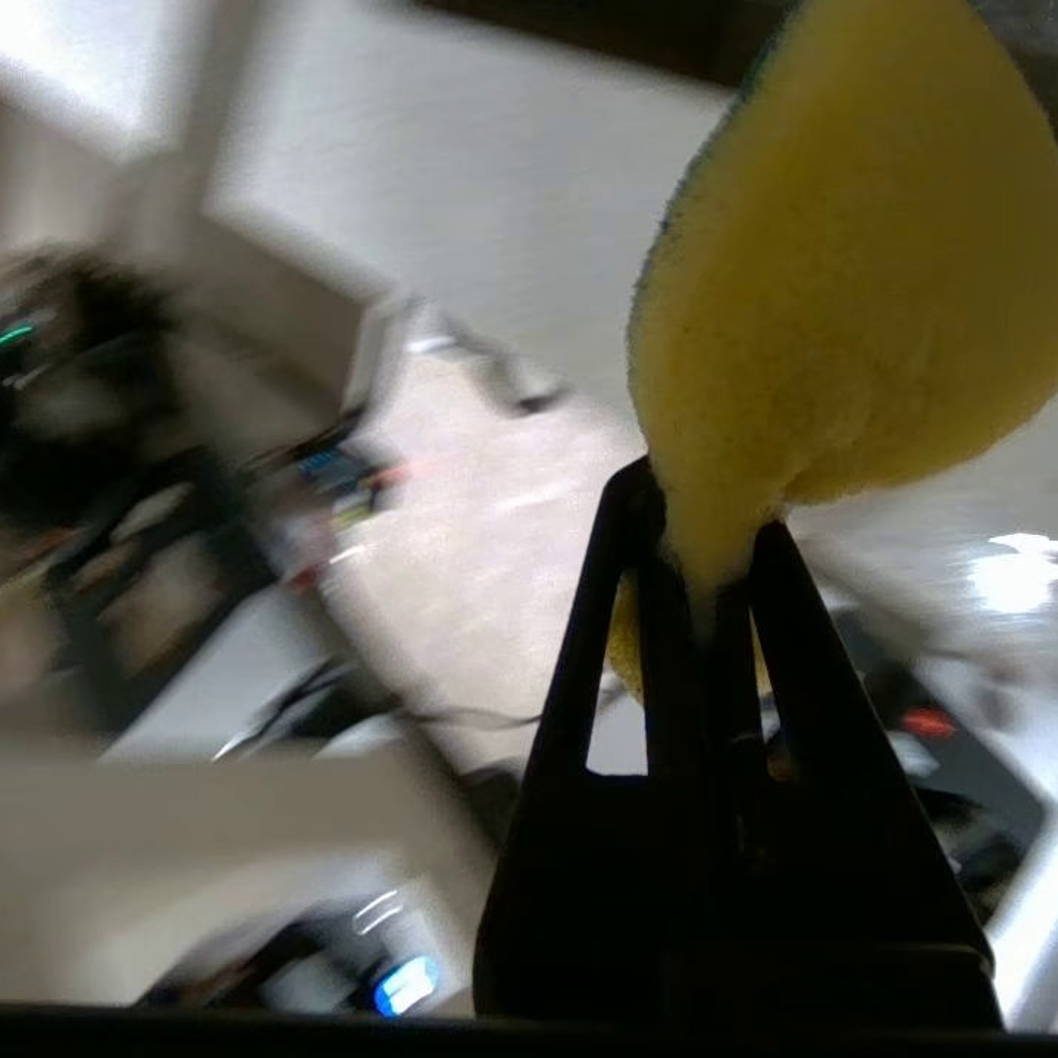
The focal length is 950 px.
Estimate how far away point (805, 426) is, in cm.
11.4
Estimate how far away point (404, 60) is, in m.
0.381
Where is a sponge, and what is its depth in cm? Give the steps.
Position in the image: (867, 303)
Opposite edges: (733, 108), (930, 473)
Size in the image = sqrt((930 - 733)^2 + (473 - 108)^2) = 415 px
Actual size ≈ 5.4 cm
Depth = focal length * actual size / size in the image = 950 * 5.4 / 415 = 12.4 cm
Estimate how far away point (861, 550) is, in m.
0.260
